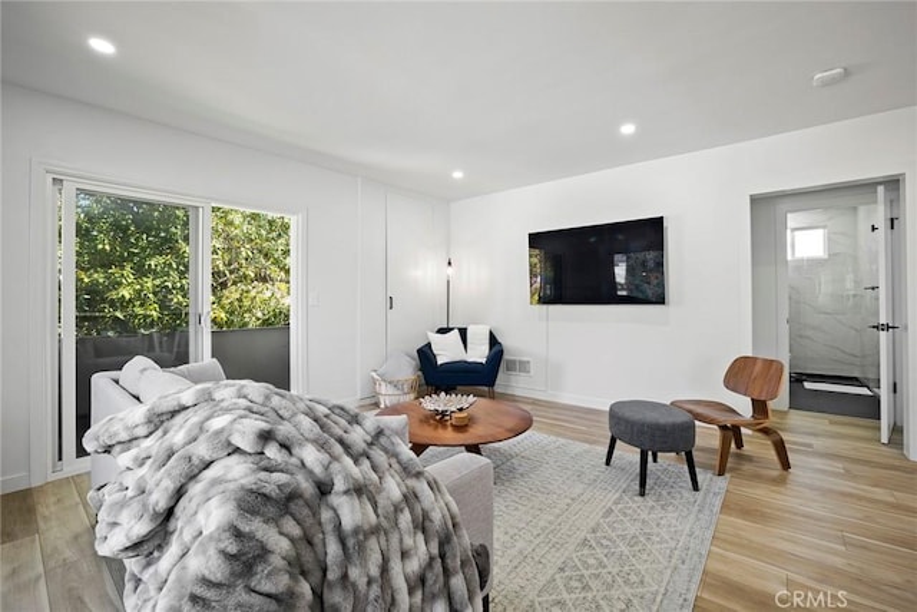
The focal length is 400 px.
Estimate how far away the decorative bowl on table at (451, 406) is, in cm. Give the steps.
Endpoints: (419, 400), (476, 400)
Real span ≈ 38.9 cm
Span in pixels = 476 − 419 = 57 px
Depth = focal length × real span / span in pixels = 400 × 38.9 / 57 = 273.0 cm
